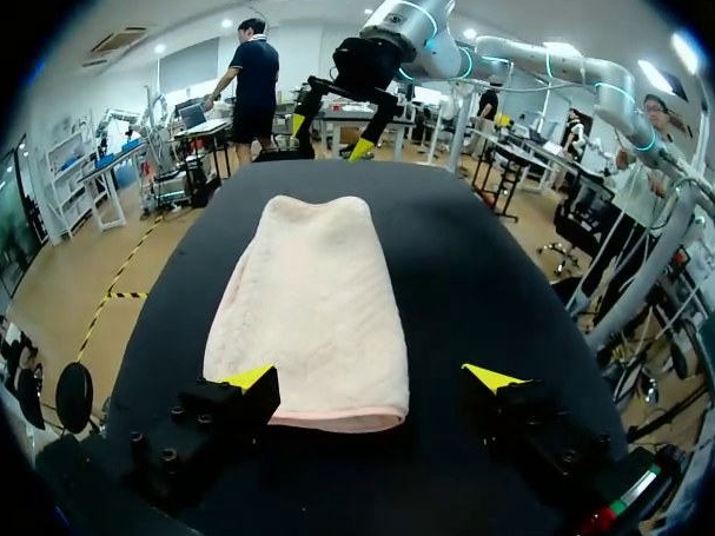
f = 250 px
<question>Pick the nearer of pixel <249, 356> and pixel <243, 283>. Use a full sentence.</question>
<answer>Of the two, pixel <249, 356> and pixel <243, 283>, the one nearest the camera is pixel <249, 356>.</answer>
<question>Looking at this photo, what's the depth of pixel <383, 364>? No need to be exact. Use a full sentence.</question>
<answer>The depth of pixel <383, 364> is 8in.</answer>
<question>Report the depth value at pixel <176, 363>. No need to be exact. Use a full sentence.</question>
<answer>The distance from the camera to pixel <176, 363> is 8in.</answer>
